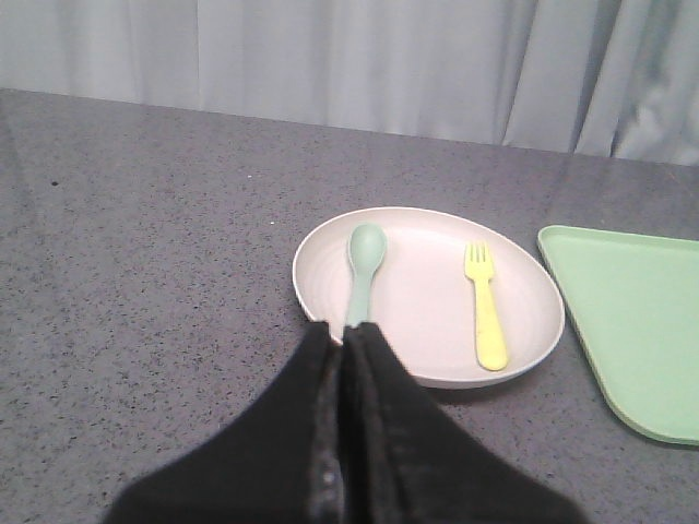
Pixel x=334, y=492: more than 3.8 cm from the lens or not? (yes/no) Yes.
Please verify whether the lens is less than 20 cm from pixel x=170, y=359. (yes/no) No.
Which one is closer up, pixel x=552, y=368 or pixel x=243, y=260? Going with pixel x=552, y=368.
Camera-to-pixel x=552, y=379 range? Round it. It's 41 cm away.
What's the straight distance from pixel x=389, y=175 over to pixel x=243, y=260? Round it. Around 25 cm, point to point.
